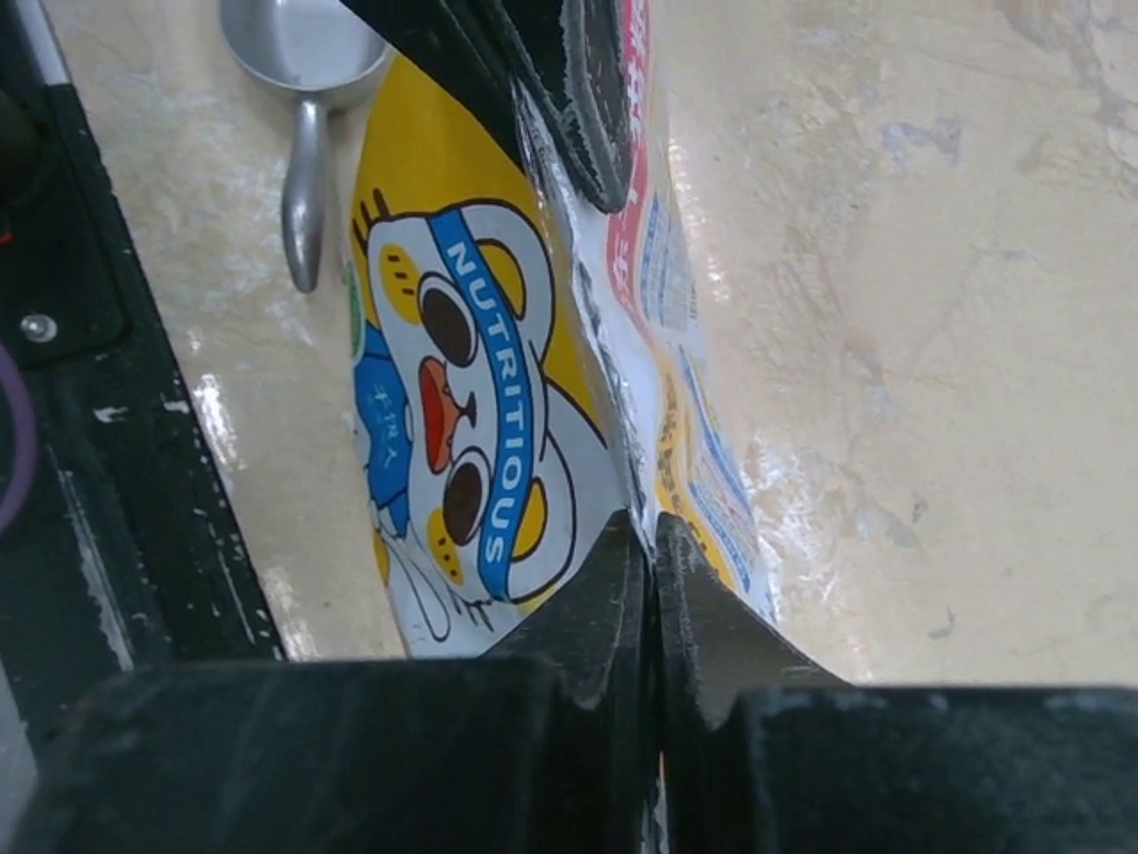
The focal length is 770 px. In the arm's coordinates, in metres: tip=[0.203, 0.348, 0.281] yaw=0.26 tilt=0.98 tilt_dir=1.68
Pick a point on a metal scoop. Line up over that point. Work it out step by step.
Metal scoop: pixel (303, 43)
Going straight down, the gripper lands at: (545, 564)
Error right in the picture ≈ -0.133 m
Error up in the picture ≈ 0.271 m
Picture right, in the arm's axes = (cos(yaw), sin(yaw)) = (cos(0.26), sin(0.26)) = (0.966, 0.257)
Picture up, in the arm's axes = (-sin(yaw), cos(yaw)) = (-0.257, 0.966)
Move = error right · picture right + error up · picture up = -0.133 · (0.966, 0.257) + 0.271 · (-0.257, 0.966) = (-0.198, 0.228) m
Goal = tip + move = (0.203, 0.348) + (-0.198, 0.228) = (0.005, 0.576) m
Distance to move = √((-0.198)² + 0.228²) = 0.302 m
Lined up before the move (within 0.02 m)? 0.302 ≥ 0.02, so no
